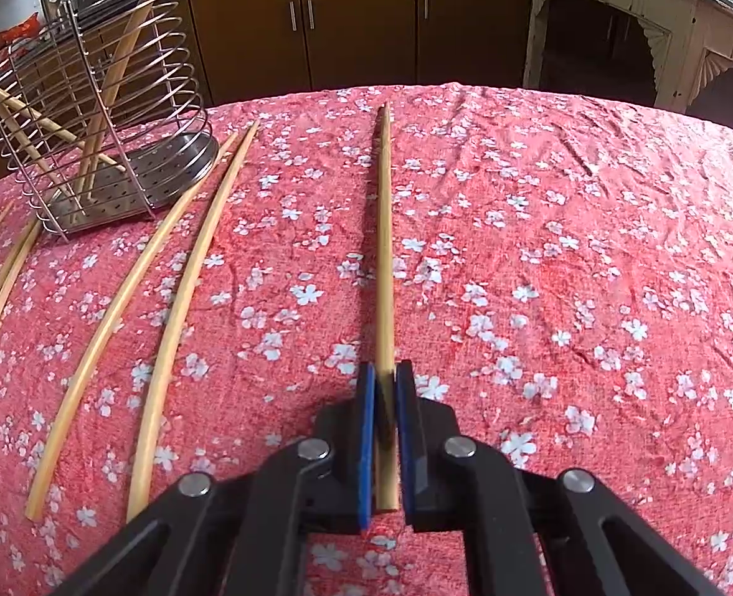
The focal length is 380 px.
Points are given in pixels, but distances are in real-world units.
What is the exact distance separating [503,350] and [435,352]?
26mm

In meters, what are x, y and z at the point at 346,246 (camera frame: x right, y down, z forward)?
(-0.009, -0.023, 0.173)

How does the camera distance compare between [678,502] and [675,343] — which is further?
[675,343]

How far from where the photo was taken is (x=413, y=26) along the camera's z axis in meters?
1.036

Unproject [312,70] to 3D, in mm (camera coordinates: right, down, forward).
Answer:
(-194, -783, 1152)

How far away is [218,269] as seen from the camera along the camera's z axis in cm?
17.0

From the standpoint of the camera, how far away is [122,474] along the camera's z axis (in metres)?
0.110

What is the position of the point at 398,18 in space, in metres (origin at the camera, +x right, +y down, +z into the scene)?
(0.094, -0.916, 1.011)

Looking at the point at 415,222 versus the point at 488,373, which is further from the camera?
the point at 415,222

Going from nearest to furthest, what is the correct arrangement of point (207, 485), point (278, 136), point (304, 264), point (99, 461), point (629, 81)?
point (207, 485) < point (99, 461) < point (304, 264) < point (278, 136) < point (629, 81)

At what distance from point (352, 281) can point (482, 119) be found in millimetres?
178

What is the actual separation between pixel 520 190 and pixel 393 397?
0.463ft

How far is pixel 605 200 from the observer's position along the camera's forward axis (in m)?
0.190

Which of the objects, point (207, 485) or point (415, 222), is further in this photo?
point (415, 222)

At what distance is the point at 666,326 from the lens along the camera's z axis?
133 mm

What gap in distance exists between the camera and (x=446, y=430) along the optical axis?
0.296 ft

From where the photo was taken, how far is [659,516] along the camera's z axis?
86 mm

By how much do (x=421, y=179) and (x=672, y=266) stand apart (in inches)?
5.84

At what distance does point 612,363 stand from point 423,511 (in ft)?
0.343

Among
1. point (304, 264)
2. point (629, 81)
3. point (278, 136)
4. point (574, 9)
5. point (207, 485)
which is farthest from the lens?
point (574, 9)

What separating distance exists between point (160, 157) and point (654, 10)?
84.8cm

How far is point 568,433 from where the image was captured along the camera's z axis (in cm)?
11.2

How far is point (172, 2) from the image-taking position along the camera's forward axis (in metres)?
0.859
